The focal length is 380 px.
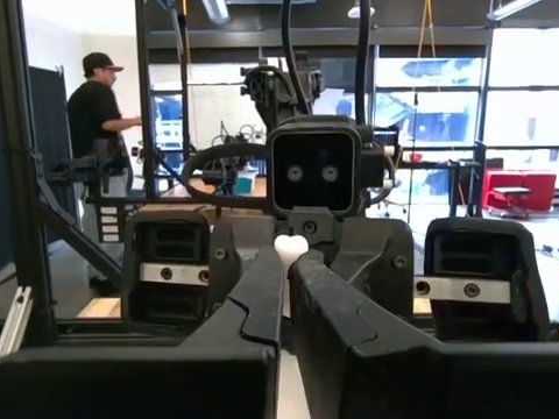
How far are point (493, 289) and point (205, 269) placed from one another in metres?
0.127

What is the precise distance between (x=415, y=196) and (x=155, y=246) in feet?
15.651

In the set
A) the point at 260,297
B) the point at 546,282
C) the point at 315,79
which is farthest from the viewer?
the point at 546,282

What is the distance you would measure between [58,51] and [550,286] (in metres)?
4.447

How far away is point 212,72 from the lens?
4.723 metres

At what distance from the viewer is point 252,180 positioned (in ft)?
5.906

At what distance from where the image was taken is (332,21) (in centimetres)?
458.5

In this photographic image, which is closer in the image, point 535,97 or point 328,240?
point 328,240

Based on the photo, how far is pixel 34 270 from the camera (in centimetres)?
52.3

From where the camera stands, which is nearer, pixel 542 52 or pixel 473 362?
pixel 473 362

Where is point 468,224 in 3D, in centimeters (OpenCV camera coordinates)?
(8.3, 0.6, 17.0)

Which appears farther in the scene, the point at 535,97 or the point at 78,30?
the point at 535,97

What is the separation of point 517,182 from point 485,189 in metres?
0.349

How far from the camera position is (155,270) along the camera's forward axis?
0.185 m

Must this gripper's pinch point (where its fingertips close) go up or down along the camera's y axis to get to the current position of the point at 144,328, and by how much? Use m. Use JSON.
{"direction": "down", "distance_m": 0.043}

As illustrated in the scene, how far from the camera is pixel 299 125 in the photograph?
197mm

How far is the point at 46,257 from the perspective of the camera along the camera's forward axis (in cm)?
53.0

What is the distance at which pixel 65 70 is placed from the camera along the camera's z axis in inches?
133.73

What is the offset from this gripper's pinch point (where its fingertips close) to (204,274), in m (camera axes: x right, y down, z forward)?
(-0.041, 0.014, 0.074)

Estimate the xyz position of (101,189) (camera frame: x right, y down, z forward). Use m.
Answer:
(-0.821, -0.094, 1.697)

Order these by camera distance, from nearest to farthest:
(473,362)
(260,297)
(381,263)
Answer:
1. (473,362)
2. (260,297)
3. (381,263)

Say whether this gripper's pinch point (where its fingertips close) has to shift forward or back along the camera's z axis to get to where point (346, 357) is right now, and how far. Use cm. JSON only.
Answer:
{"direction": "back", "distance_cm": 4.7}

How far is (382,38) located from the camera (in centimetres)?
454.3

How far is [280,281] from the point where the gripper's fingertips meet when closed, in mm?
26

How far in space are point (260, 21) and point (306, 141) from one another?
494.8 centimetres

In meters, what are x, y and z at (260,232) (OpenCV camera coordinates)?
(-0.009, 0.010, 0.169)

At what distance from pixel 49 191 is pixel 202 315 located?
45.8 cm
